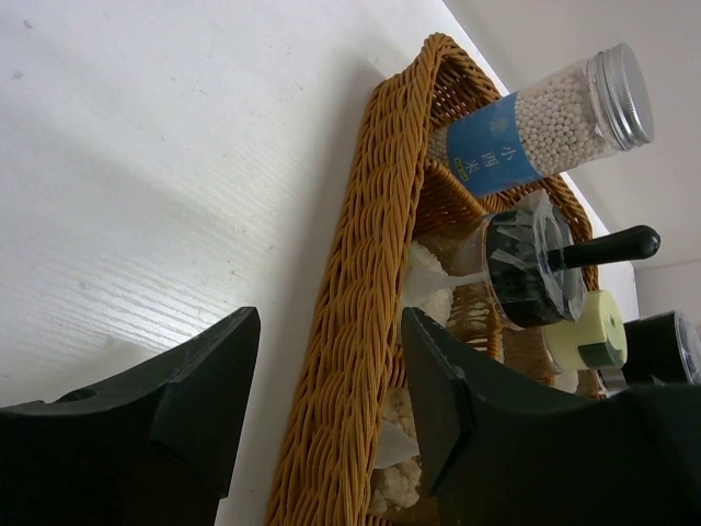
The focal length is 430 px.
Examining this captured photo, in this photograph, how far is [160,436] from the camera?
0.244ft

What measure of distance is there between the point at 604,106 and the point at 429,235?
0.117m

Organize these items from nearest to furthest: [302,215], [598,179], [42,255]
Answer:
[42,255], [302,215], [598,179]

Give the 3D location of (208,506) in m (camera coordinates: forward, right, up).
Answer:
(0.100, -0.032, -0.056)

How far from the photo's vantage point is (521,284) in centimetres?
19.3

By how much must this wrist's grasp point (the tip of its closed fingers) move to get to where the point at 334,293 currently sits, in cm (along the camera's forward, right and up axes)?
(9.1, 0.0, 0.3)

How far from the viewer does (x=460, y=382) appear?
0.267 ft

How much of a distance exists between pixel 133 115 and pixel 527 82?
527 millimetres

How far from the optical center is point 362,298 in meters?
0.215

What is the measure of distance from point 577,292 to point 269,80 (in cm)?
21.2

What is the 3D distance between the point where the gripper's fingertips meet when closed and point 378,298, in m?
0.055

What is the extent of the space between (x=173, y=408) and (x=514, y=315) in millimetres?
169

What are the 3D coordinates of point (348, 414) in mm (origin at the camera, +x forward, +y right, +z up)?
(187, 3, -64)

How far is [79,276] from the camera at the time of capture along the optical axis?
0.169 m

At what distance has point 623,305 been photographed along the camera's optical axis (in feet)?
2.347

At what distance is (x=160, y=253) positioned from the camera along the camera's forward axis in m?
0.193

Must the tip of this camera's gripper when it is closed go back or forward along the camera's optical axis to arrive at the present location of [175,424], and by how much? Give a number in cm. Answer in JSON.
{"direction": "back", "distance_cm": 6.9}

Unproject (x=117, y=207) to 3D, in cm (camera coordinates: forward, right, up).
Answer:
(18.4, -9.8, 2.7)

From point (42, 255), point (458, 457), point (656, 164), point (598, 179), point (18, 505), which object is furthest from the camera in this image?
point (598, 179)

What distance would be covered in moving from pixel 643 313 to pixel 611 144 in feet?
2.472

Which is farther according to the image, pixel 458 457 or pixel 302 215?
pixel 302 215

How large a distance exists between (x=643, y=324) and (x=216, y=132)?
310mm

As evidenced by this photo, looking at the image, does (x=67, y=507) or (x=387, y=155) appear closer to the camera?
(x=67, y=507)

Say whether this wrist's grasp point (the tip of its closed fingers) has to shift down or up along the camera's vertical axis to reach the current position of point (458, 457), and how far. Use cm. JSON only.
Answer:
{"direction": "down", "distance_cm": 1.9}

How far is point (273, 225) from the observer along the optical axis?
24.0cm

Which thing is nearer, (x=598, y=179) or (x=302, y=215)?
(x=302, y=215)

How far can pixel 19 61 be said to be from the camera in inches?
6.68
